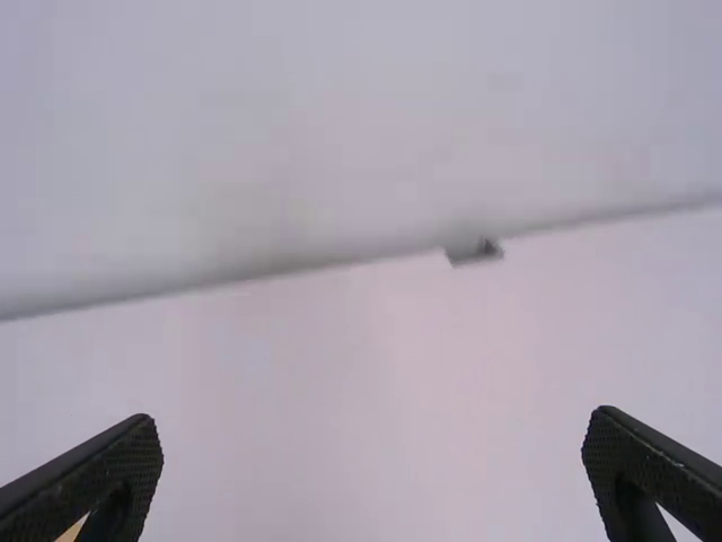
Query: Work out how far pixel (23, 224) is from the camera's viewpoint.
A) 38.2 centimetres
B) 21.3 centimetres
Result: A) 38.2 centimetres
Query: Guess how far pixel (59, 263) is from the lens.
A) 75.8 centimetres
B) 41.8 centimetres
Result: B) 41.8 centimetres
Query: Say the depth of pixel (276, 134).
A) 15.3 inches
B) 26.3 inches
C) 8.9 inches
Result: A) 15.3 inches
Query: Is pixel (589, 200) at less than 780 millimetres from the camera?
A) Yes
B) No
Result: A) Yes
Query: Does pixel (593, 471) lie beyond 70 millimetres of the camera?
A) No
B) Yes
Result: B) Yes
